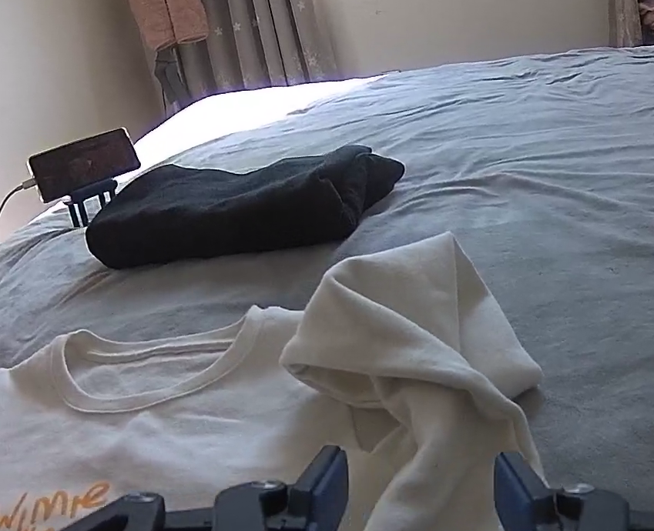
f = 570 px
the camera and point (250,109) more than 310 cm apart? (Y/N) N.
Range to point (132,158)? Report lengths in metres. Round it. Approx. 0.82 m.
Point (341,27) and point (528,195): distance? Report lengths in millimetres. Approx. 2099 mm.
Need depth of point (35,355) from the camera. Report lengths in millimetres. Approx. 378 mm.
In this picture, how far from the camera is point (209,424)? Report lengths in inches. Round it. Approx. 11 in.
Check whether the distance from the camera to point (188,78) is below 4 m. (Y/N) Y.
